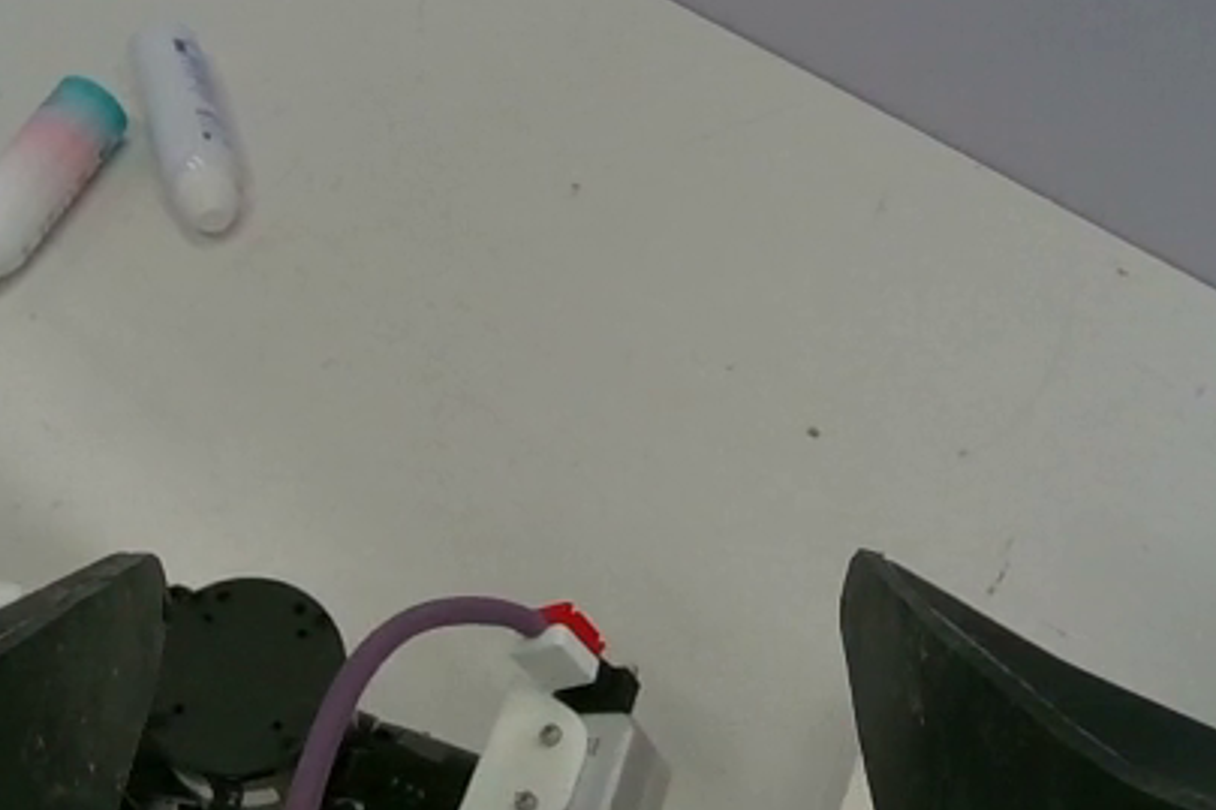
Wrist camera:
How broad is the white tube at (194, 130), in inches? 1.8
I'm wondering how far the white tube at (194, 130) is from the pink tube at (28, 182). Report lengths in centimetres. 9.4
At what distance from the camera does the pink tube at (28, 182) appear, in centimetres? 64.8
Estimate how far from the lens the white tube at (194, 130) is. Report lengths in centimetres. 66.4
